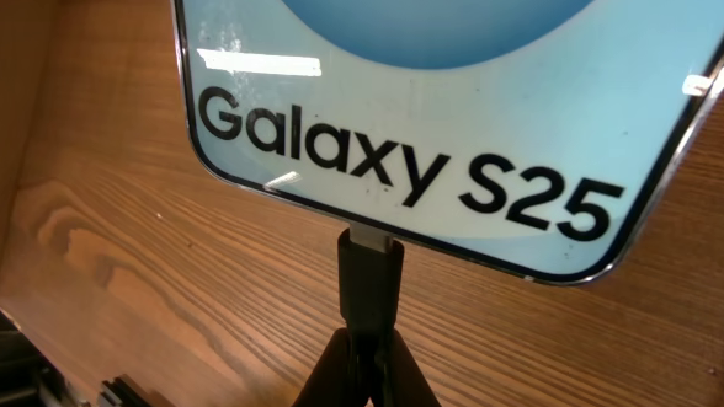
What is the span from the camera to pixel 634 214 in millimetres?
47

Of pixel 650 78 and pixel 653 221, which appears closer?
pixel 650 78

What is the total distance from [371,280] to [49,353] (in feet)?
2.248

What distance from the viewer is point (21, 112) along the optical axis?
2.151 feet

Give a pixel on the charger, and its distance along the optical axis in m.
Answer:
(370, 282), 0.083 m

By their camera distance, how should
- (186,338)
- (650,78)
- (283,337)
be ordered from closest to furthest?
1. (650,78)
2. (283,337)
3. (186,338)

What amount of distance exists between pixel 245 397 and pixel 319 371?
13.91 inches

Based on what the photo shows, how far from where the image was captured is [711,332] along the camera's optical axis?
209 mm

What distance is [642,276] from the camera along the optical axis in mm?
227

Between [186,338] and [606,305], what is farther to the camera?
[186,338]

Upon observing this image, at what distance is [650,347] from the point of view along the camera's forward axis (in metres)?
0.222

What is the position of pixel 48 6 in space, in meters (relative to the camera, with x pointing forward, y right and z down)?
(0.645, -0.506, -0.319)

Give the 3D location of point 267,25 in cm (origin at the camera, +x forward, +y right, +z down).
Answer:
(5.7, -1.3, -2.5)

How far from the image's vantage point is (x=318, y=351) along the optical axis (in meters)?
0.336

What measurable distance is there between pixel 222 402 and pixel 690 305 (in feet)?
1.261

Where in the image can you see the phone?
[446, 116]

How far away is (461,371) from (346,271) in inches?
8.93

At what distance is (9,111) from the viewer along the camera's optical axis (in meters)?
0.643

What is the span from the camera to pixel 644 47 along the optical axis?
0.041 metres
